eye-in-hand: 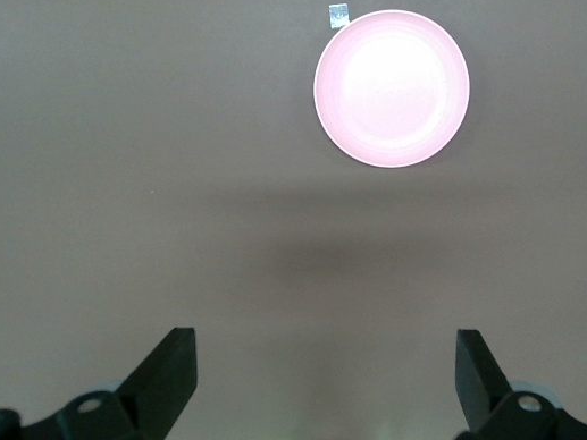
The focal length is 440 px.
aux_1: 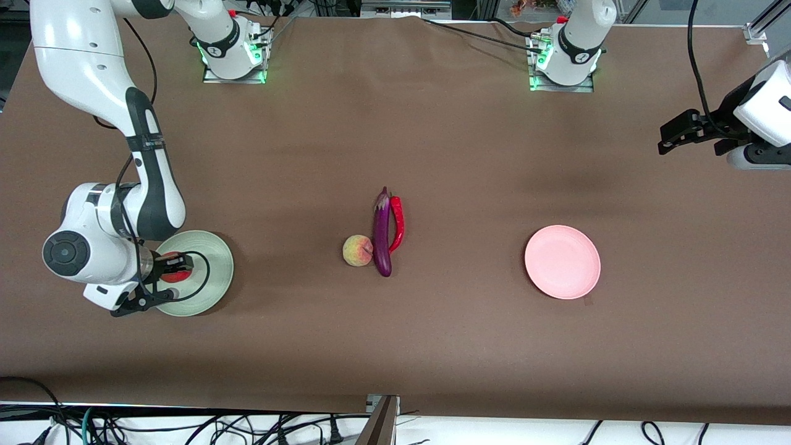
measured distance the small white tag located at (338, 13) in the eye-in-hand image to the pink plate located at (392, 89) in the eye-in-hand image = 119 mm
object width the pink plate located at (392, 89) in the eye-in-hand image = 200 mm
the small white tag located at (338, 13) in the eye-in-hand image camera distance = 563 mm
